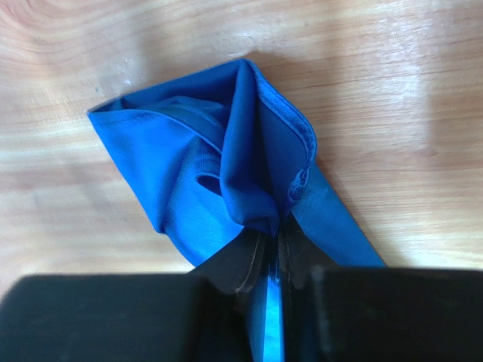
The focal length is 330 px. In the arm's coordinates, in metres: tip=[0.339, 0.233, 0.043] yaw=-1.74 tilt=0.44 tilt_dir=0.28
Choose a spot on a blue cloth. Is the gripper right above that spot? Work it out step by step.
Blue cloth: pixel (208, 139)
Where the gripper would land: (282, 188)
Offset right in the picture: about -0.026 m
Offset up in the picture: about 0.038 m
Picture right, in the arm's axes = (cos(yaw), sin(yaw)) = (cos(-1.74), sin(-1.74)) = (-0.168, -0.986)
Picture up, in the arm's axes = (-sin(yaw), cos(yaw)) = (0.986, -0.168)
Move = offset right * picture right + offset up * picture up = -0.026 * (-0.168, -0.986) + 0.038 * (0.986, -0.168) = (0.042, 0.019) m
New position = tip + move = (0.339, 0.233) + (0.042, 0.019) = (0.381, 0.252) m
Length of the move = sqrt(0.042^2 + 0.019^2) = 0.046 m
Lined up (within 0.02 m)? 0.046 >= 0.02, so no
